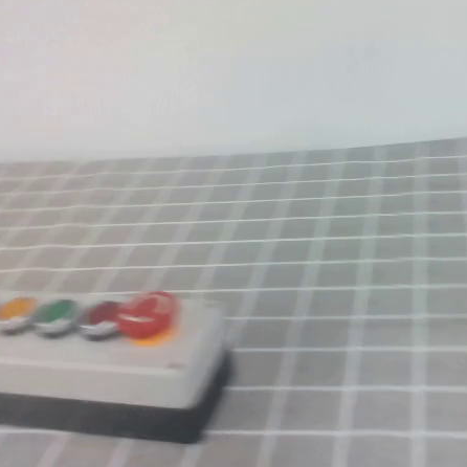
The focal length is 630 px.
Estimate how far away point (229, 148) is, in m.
0.699
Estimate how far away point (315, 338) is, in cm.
44.9
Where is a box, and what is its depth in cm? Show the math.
Position in the image: (111, 372)
Edges: (113, 435), (114, 301)
Size in pixels = √((114 − 113)² + (435 − 301)²) = 134 px
True size ≈ 8.4 cm
Distance = focal length × true size / size in pixels = 630 × 8.4 / 134 = 39.5 cm
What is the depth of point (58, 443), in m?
0.401
